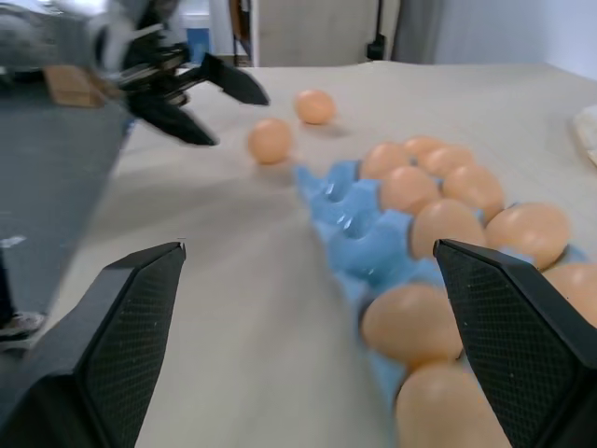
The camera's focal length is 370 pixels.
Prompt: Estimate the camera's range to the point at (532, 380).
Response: 65mm

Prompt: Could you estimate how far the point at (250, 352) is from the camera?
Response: 190mm

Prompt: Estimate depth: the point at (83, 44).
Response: 256mm

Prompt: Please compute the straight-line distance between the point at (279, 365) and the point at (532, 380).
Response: 136mm

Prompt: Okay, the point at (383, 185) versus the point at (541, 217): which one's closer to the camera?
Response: the point at (541, 217)

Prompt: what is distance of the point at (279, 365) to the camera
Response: 184mm

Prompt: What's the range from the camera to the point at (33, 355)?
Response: 56mm

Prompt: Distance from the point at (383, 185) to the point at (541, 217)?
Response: 96mm

